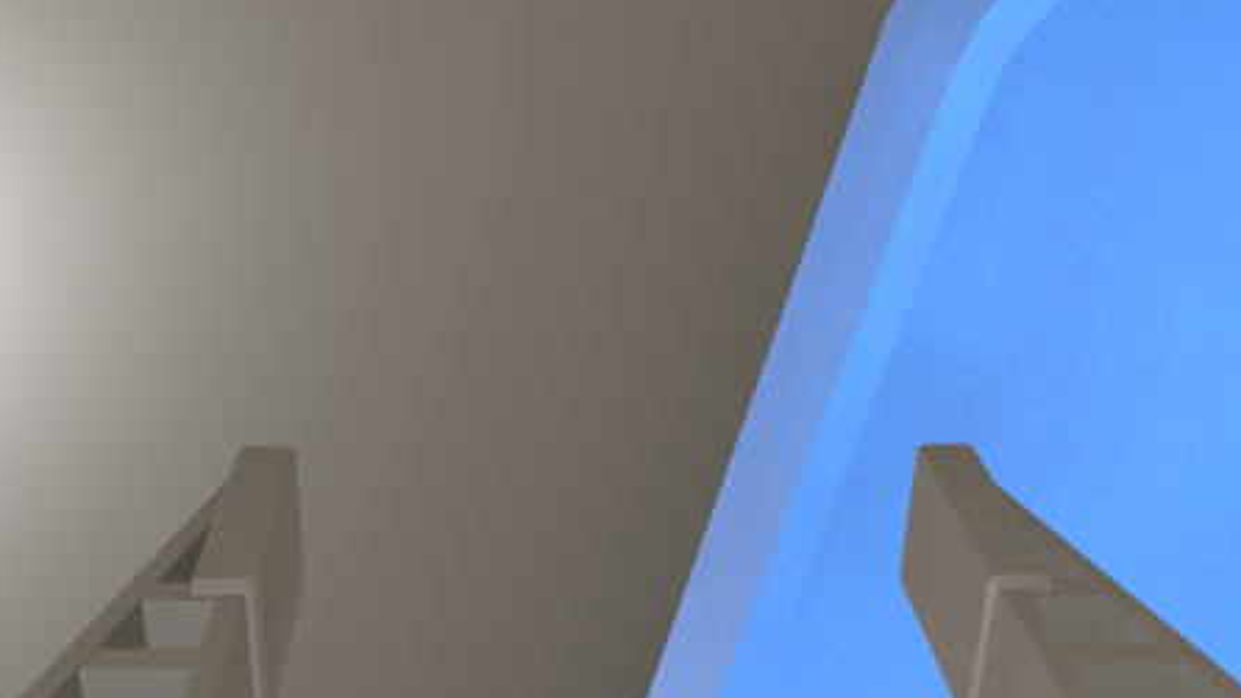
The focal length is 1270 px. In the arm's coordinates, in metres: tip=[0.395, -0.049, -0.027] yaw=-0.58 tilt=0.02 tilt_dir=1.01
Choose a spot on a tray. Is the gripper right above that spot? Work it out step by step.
Tray: pixel (1222, 382)
Spot straight below the gripper: (588, 379)
Error right in the picture ≈ 0.075 m
Error up in the picture ≈ 0.001 m
Picture right, in the arm's axes = (cos(yaw), sin(yaw)) = (cos(-0.58), sin(-0.58)) = (0.836, -0.548)
Picture up, in the arm's axes = (-sin(yaw), cos(yaw)) = (0.548, 0.836)
Move = error right × picture right + error up × picture up = 0.075 × (0.836, -0.548) + 0.001 × (0.548, 0.836) = (0.063, -0.040) m
New position = tip + move = (0.395, -0.049) + (0.063, -0.040) = (0.458, -0.089) m
Length of the move = √(0.063² + (-0.040)²) = 0.075 m
Lined up (within 0.02 m)? 0.075 ≥ 0.02, so no
